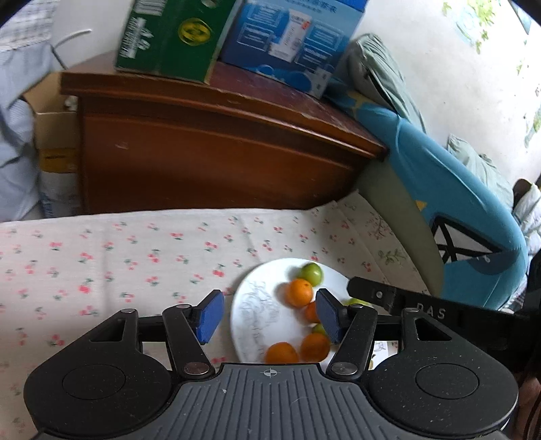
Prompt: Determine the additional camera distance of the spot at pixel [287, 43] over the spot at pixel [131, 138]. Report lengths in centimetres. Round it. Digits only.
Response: 14

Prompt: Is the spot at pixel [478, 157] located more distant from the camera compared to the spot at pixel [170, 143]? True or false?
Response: true

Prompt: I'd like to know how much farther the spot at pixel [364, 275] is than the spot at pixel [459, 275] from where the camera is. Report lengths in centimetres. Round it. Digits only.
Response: 11

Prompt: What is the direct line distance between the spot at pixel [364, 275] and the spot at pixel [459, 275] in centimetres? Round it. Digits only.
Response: 15

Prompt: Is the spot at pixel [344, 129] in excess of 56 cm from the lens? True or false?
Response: false

